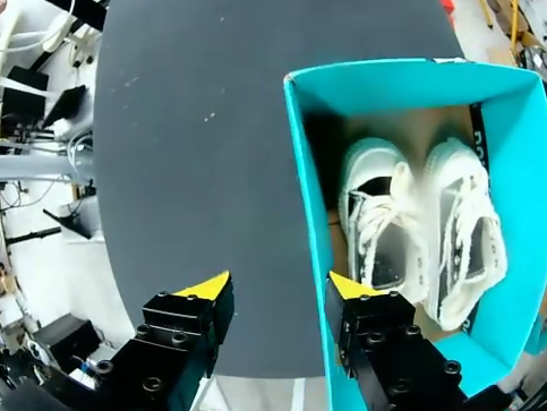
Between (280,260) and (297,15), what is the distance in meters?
0.363

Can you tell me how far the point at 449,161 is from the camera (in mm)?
222

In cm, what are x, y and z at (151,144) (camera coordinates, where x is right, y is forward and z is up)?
(-19.2, 33.1, 9.3)

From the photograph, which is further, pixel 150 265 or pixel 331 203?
pixel 150 265

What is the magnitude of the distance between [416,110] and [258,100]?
0.710ft

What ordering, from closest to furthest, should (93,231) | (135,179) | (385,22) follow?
(385,22)
(135,179)
(93,231)

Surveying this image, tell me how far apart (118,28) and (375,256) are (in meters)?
0.609

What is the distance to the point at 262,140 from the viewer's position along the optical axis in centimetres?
30.5

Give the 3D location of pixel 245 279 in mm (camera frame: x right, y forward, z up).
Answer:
(-41, 334, -107)

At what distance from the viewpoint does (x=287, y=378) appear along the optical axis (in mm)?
352

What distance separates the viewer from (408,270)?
220 millimetres

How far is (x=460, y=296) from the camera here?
224mm

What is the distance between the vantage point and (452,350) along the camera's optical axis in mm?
260

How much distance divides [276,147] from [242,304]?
233 millimetres

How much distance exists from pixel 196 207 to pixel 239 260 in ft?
0.319

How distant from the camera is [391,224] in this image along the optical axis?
21.7 cm

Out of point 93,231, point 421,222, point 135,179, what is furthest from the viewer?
point 93,231

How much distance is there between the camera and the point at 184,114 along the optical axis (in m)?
0.317

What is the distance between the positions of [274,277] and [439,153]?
0.277 m

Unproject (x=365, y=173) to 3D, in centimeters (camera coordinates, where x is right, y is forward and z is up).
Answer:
(9.6, 23.5, 3.2)

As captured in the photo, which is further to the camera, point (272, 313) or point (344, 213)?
point (272, 313)

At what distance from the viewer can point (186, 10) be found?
29.4 cm

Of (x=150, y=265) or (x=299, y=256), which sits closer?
(x=299, y=256)
